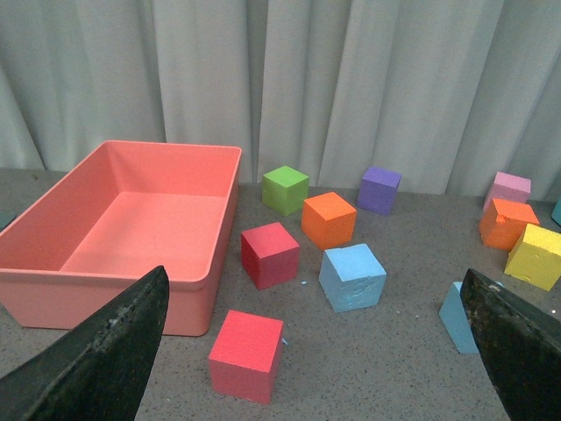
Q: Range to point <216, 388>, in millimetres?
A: 353 millimetres.
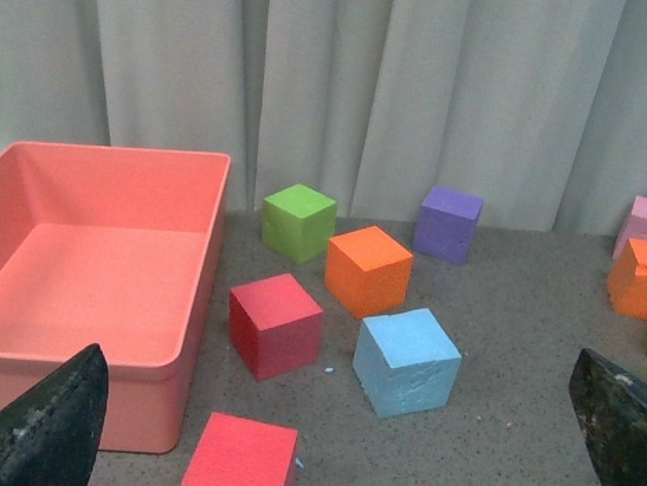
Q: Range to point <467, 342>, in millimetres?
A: 546 millimetres.
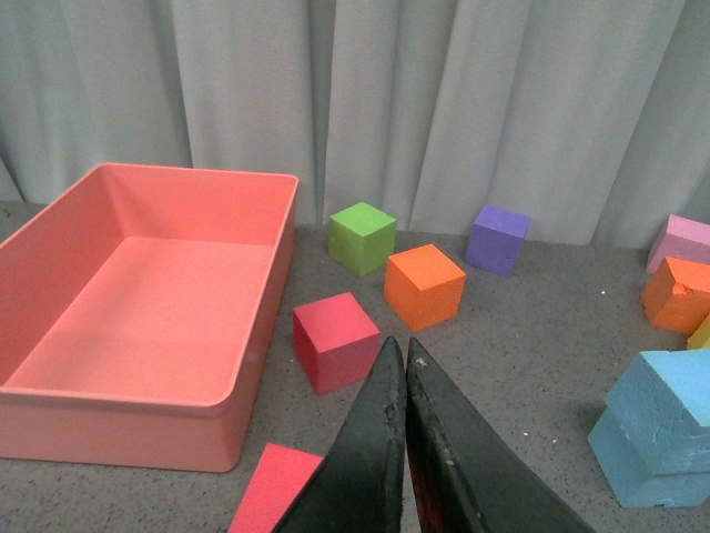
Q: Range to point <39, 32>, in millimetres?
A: 540 millimetres.
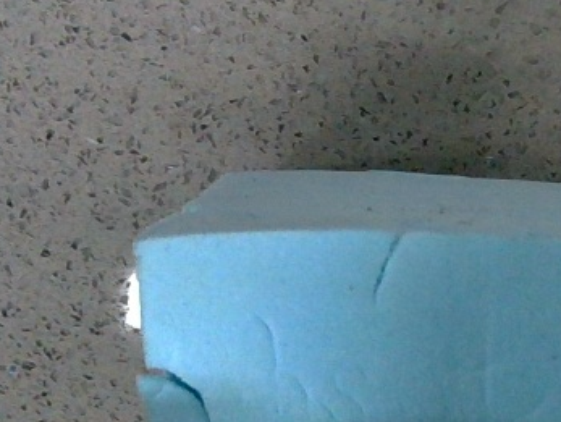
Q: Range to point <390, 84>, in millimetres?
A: 181 millimetres.
